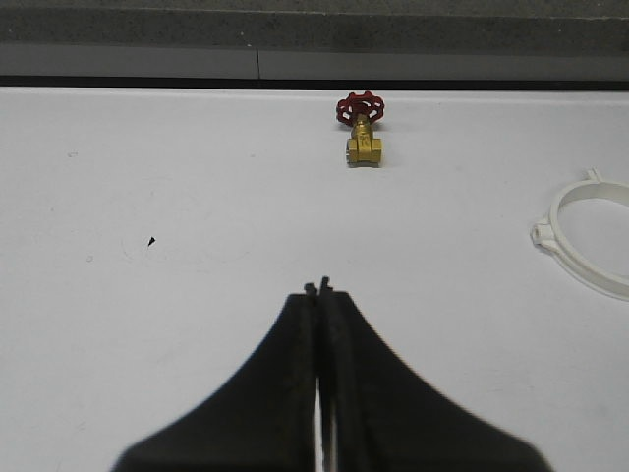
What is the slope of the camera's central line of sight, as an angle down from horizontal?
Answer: 52°
